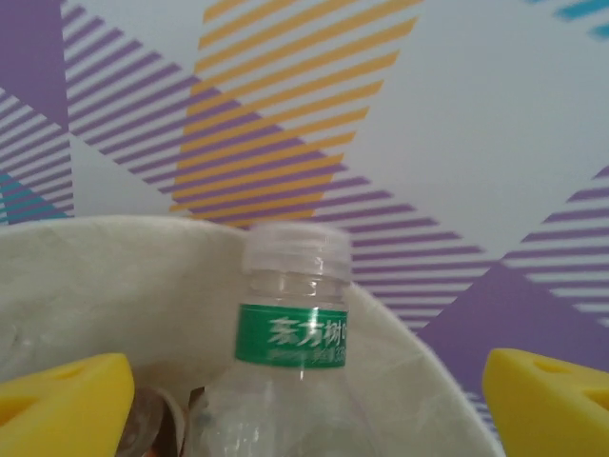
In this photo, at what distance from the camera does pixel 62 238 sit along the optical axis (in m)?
0.150

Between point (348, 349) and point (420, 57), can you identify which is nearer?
point (420, 57)

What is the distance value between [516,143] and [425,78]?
0.043 meters

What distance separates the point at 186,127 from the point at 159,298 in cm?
9.5

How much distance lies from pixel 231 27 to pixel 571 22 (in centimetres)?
13.0

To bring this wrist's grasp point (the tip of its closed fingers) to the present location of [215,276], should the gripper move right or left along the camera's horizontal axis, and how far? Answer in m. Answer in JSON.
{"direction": "left", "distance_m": 0.045}

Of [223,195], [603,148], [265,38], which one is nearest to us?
[603,148]

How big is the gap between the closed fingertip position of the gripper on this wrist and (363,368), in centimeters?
10.9

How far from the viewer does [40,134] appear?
26.9 cm

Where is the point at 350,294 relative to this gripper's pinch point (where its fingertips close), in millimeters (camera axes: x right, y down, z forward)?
(22, -4, 84)

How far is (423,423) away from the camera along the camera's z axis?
0.576 feet

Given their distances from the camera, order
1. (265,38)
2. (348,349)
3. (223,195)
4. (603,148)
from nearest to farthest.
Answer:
(603,148)
(265,38)
(348,349)
(223,195)

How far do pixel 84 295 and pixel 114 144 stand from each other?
0.358 feet

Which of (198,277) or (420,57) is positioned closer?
(420,57)

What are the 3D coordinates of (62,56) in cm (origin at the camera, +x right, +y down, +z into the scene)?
(-14.1, -10.3, 22.0)

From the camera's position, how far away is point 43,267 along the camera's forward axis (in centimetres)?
15.4

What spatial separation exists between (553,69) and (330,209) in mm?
110

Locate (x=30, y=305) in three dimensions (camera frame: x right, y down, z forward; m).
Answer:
(-0.120, 0.034, 0.165)

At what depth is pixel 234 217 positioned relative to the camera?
0.756ft

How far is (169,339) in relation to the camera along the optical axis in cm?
22.3

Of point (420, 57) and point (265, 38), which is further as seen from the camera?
point (265, 38)

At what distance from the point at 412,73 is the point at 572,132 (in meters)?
0.062

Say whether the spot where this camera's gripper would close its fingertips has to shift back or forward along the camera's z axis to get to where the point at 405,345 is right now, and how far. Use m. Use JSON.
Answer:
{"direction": "forward", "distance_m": 0.081}

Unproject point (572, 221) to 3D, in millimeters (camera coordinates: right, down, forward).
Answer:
(111, -3, 151)

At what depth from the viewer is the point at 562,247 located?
158 millimetres

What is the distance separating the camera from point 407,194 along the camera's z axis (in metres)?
0.175

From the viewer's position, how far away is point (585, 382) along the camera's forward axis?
71mm
